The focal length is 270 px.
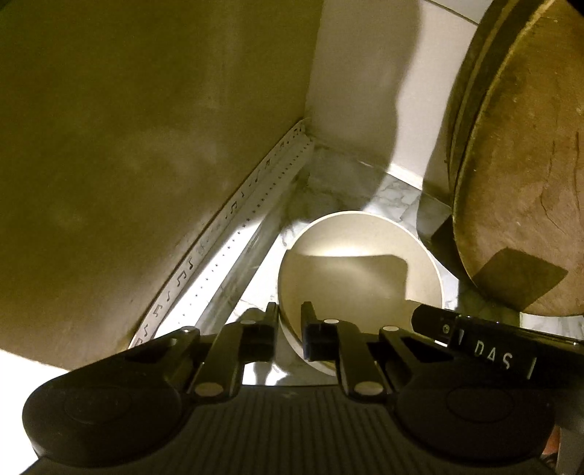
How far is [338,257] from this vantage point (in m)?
0.187

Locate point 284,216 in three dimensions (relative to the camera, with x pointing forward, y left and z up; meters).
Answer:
(0.247, 0.005, 0.024)

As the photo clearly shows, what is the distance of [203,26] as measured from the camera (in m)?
0.067

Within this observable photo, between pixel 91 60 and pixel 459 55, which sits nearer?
pixel 91 60

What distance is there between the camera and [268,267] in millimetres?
224

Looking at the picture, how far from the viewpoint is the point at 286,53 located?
0.129 metres

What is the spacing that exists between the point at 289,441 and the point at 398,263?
0.157 metres

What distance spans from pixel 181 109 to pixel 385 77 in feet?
0.506

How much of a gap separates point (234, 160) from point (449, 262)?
0.756ft

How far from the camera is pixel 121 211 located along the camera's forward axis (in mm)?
79

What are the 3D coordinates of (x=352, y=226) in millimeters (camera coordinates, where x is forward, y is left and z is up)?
(180, -41, 11)

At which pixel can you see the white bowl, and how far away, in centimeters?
(360, 263), 18.7 centimeters

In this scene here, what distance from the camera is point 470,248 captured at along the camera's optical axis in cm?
17.2

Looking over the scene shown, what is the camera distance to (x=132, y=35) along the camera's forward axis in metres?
0.047

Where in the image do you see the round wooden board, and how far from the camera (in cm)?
(522, 205), 12.0 cm

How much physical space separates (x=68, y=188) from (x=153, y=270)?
0.216 feet

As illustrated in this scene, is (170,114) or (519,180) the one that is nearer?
(170,114)

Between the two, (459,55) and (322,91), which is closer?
(459,55)

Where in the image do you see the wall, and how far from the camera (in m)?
[146, 146], 0.077 m

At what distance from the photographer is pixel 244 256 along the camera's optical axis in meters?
0.184
